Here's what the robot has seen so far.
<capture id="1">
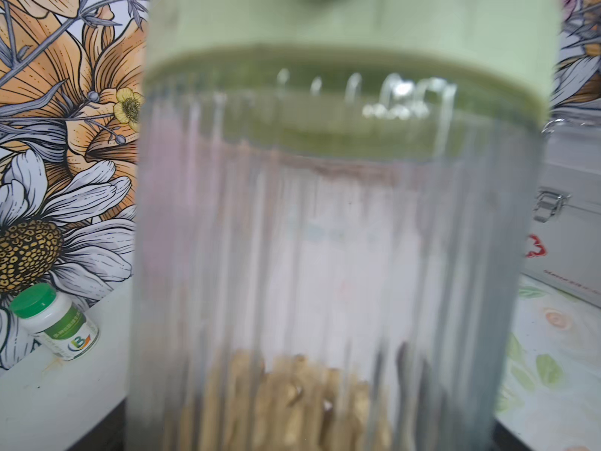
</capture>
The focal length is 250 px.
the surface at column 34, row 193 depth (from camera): 34.8 cm.
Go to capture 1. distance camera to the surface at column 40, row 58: 32.1 cm.
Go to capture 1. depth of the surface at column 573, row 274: 33.9 cm.
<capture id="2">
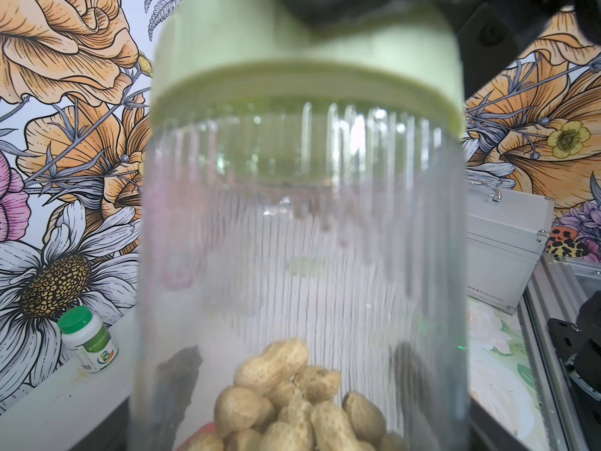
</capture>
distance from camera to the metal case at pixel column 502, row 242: 43.2 cm.
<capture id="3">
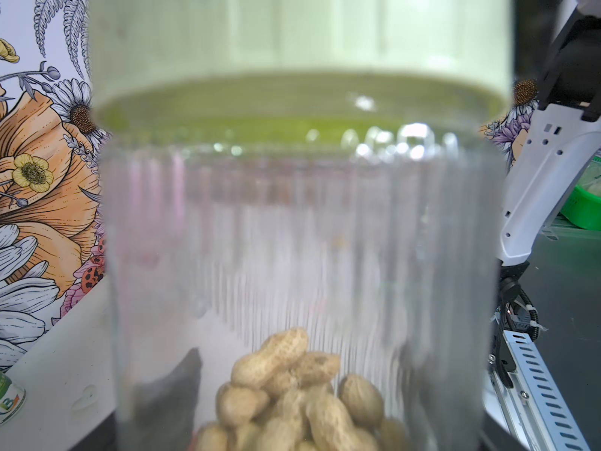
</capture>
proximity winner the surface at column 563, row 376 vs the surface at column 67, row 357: The surface at column 563, row 376.
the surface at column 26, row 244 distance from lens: 45.0 cm.
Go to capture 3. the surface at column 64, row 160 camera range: 49.4 cm.
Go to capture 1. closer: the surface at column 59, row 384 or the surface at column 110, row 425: The surface at column 110, row 425.
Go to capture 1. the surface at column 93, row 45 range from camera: 35.9 cm.
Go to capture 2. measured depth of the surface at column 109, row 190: 47.6 cm.
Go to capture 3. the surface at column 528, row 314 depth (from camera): 45.3 cm.
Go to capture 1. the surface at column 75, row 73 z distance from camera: 35.1 cm.
